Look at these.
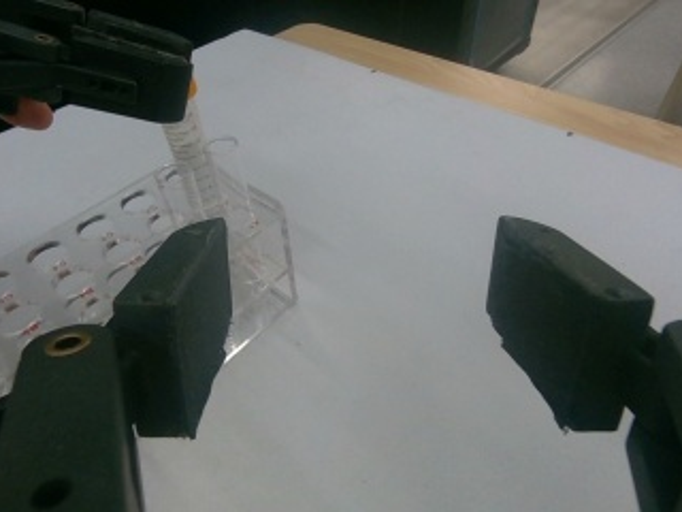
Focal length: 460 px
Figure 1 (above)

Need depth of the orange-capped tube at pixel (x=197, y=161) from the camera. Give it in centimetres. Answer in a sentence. The distance between the lens and the orange-capped tube at pixel (x=197, y=161) is 19.5 centimeters.
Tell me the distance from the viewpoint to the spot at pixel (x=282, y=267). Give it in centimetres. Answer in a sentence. The camera depth at the spot at pixel (x=282, y=267) is 26.1 centimeters.
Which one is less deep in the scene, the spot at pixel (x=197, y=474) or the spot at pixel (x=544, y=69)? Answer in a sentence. Checking the spot at pixel (x=197, y=474) against the spot at pixel (x=544, y=69), the one with less depth is the spot at pixel (x=197, y=474).
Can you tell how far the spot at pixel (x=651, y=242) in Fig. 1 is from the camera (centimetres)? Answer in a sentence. The spot at pixel (x=651, y=242) in Fig. 1 is at a depth of 29.3 centimeters.
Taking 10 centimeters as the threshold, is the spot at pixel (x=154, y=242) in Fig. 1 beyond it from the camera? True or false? true
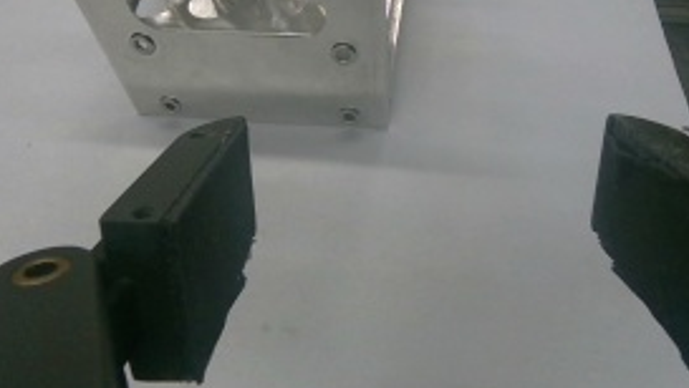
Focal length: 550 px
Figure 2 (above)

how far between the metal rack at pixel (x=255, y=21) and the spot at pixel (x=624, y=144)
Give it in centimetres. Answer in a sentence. The real-world distance between the metal rack at pixel (x=255, y=21) and the spot at pixel (x=624, y=144) is approximately 13.1 centimeters.
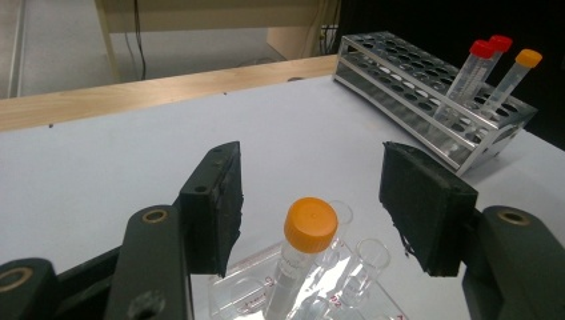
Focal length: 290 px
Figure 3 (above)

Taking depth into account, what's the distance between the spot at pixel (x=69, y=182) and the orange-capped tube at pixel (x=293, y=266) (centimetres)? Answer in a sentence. The real-world distance between the spot at pixel (x=69, y=182) and the orange-capped tube at pixel (x=293, y=266) is approximately 23.3 centimeters.
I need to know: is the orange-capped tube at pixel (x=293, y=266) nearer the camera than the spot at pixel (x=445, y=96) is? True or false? true
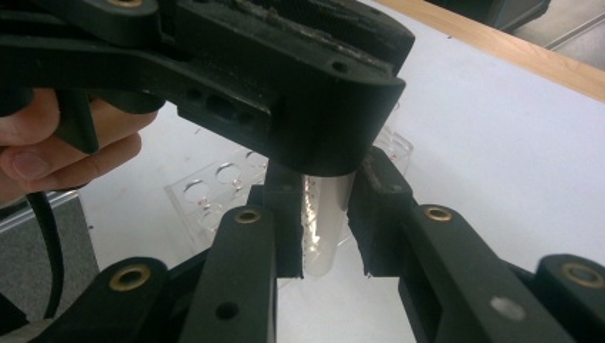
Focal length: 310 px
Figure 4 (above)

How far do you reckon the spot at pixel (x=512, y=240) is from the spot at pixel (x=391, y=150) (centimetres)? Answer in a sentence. The spot at pixel (x=512, y=240) and the spot at pixel (x=391, y=150) are 12.7 centimeters apart.
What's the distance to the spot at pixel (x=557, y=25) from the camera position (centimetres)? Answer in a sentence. The spot at pixel (x=557, y=25) lies at roughly 171.3 centimeters from the camera.
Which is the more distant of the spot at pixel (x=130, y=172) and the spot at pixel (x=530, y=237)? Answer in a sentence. Comparing the spot at pixel (x=130, y=172) with the spot at pixel (x=530, y=237), the object at greater depth is the spot at pixel (x=130, y=172).
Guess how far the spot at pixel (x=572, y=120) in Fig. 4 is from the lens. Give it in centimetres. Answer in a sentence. The spot at pixel (x=572, y=120) in Fig. 4 lies at roughly 31.8 centimeters from the camera.
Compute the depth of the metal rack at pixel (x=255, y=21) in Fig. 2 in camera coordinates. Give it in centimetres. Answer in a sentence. From where the picture was taken, the metal rack at pixel (x=255, y=21) in Fig. 2 is about 18.2 centimeters away.
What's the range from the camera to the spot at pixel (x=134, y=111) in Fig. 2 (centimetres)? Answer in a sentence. The camera depth at the spot at pixel (x=134, y=111) in Fig. 2 is 22.7 centimeters.
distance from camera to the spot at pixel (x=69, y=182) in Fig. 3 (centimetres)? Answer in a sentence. The range from the camera to the spot at pixel (x=69, y=182) in Fig. 3 is 25.6 centimeters.
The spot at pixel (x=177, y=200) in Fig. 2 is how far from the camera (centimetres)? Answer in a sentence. The estimated depth of the spot at pixel (x=177, y=200) in Fig. 2 from the camera is 7.6 centimeters.
